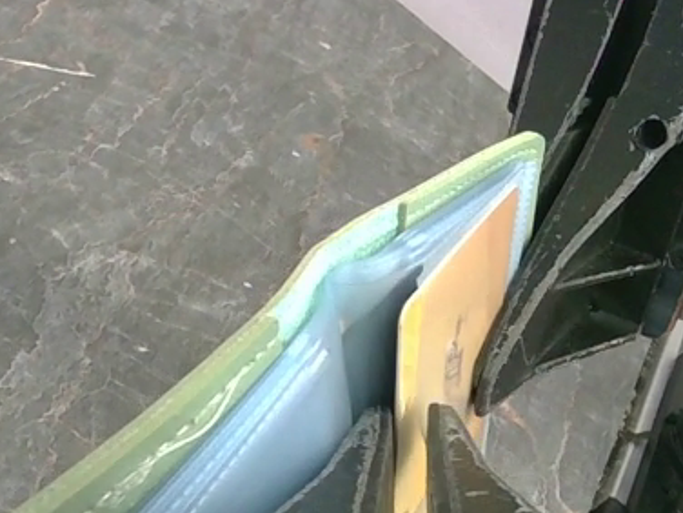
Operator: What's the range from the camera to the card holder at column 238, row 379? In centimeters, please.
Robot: Depth: 10 cm.
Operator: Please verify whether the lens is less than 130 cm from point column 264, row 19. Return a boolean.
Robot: True
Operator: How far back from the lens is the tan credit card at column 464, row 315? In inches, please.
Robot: Roughly 6 in.
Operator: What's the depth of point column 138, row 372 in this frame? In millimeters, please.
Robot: Around 348 mm.
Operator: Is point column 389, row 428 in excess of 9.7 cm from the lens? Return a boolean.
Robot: True
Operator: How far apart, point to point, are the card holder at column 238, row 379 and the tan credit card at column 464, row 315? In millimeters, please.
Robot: 67 mm
